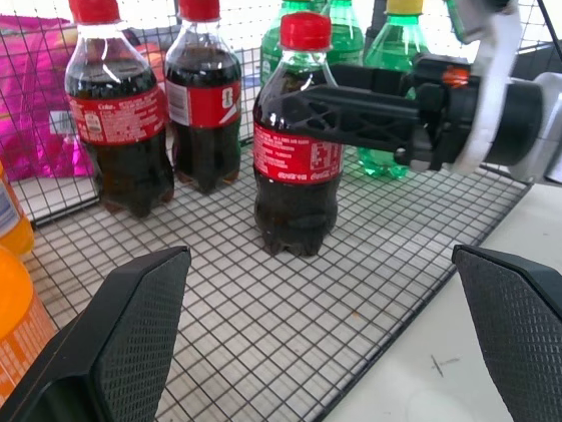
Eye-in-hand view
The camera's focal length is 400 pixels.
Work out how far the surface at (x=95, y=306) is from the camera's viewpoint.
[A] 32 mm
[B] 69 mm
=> B
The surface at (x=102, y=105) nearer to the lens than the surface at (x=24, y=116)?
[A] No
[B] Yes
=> B
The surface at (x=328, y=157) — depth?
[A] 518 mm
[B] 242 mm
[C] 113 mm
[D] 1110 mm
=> B
